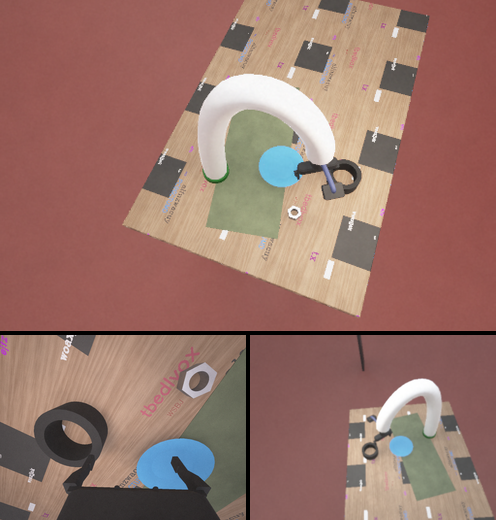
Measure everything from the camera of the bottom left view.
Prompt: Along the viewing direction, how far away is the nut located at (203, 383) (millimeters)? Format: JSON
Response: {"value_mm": 150}

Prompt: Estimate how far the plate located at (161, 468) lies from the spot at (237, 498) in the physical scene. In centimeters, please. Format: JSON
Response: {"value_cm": 22.6}

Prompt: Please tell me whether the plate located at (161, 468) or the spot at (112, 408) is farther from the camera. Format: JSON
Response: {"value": "plate located at (161, 468)"}

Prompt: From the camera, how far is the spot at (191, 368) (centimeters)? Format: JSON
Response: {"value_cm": 14.0}

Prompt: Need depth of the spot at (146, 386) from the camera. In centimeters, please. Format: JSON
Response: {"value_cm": 16.7}

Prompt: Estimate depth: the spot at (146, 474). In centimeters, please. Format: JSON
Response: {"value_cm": 23.8}

